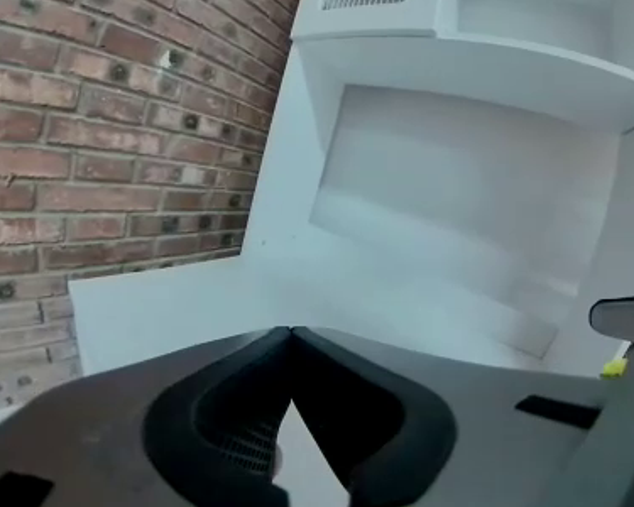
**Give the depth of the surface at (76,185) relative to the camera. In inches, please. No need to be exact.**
12

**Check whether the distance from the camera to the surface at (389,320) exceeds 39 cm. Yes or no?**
Yes

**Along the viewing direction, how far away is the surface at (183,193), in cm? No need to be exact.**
51

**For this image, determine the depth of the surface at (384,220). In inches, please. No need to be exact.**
28

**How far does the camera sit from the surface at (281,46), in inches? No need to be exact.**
21

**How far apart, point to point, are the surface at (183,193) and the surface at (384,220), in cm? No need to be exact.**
52

